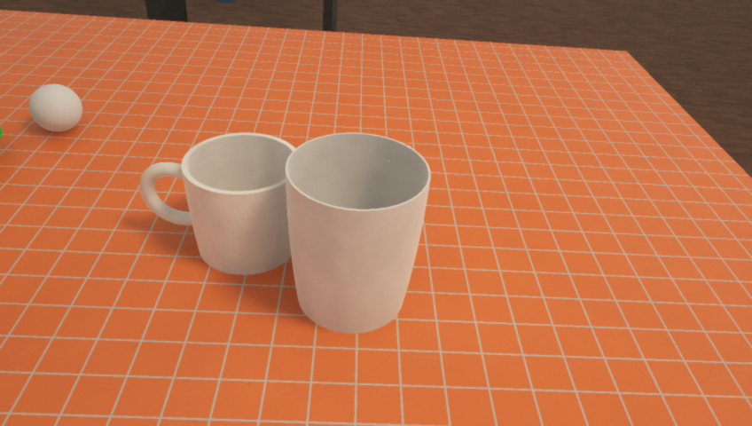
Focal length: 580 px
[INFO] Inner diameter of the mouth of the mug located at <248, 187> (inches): 2.9
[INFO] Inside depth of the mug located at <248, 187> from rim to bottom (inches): 2.5
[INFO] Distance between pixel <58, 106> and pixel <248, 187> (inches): 8.5
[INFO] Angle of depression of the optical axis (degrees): 36
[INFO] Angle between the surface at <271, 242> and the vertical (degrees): 4
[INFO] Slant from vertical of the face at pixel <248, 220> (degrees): 2
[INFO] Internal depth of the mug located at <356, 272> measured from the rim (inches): 3.8
